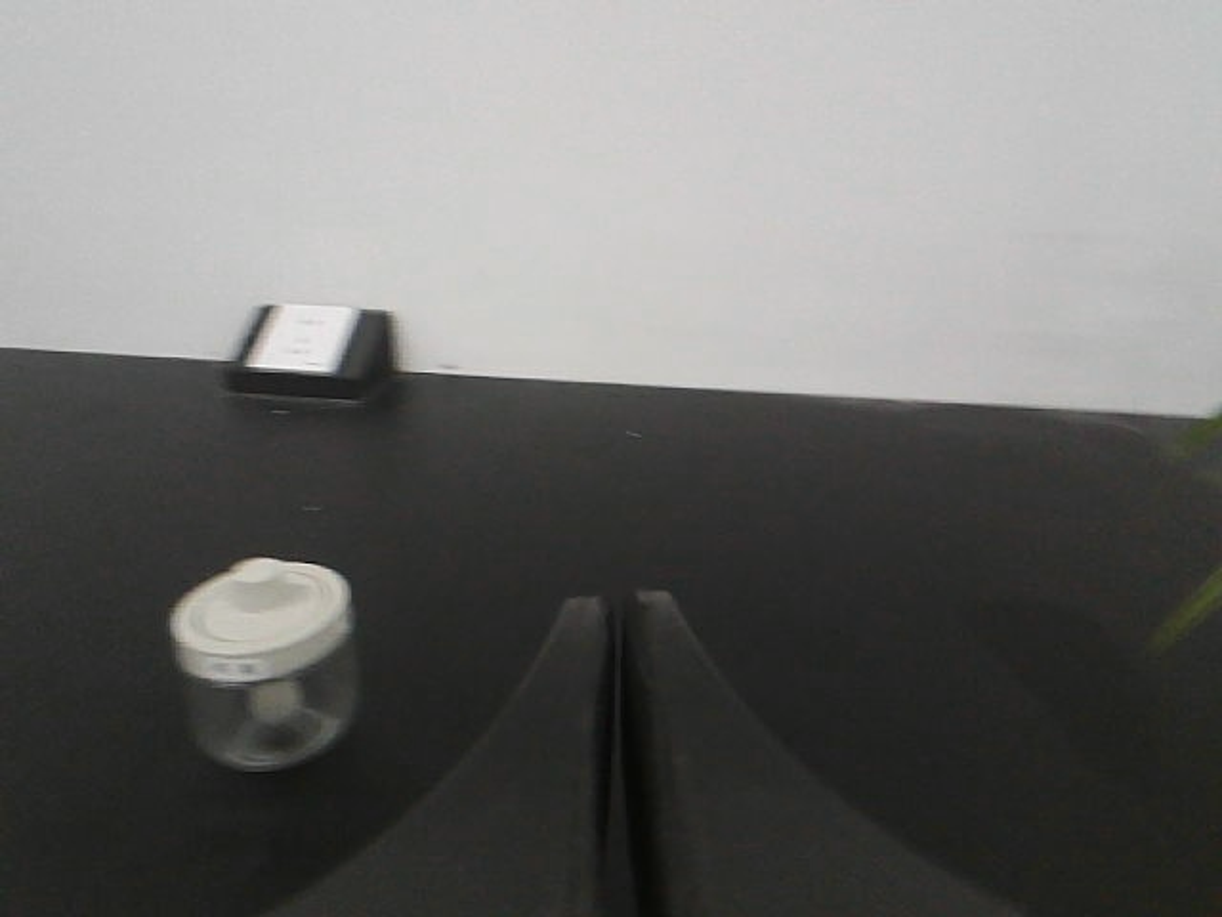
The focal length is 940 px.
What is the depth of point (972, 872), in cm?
42.2
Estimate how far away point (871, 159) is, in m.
0.848
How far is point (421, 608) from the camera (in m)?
0.611
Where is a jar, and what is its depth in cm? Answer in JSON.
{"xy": [266, 661], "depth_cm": 44.2}
